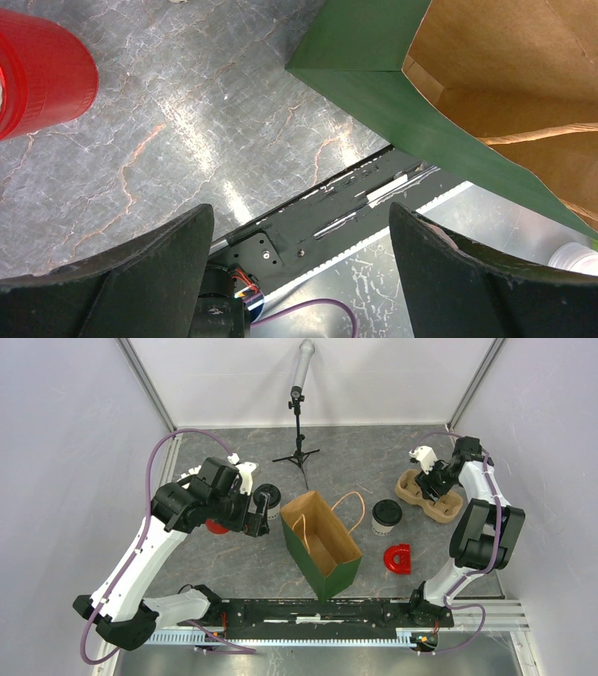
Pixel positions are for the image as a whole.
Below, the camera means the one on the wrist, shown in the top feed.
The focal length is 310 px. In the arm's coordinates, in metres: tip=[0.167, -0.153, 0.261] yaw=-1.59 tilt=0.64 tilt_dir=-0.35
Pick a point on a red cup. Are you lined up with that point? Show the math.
Red cup: at (39, 71)
Going straight down, the gripper lands at: (253, 130)
Gap right in the image ≈ -0.163 m
Gap up in the image ≈ 0.069 m
Image right, in the arm's axes = (cos(yaw), sin(yaw)) = (cos(-1.59), sin(-1.59)) = (-0.019, -1.000)
Image up, in the arm's axes = (-sin(yaw), cos(yaw)) = (1.000, -0.019)
Move = gap right × image right + gap up × image up = -0.163 × (-0.019, -1.000) + 0.069 × (1.000, -0.019) = (0.072, 0.162) m
Goal = tip + move = (0.167, -0.153) + (0.072, 0.162) = (0.239, 0.009) m
Length of the move = √(0.072² + 0.162²) = 0.177 m
Lined up (within 0.02 m)? 0.177 ≥ 0.02, so no
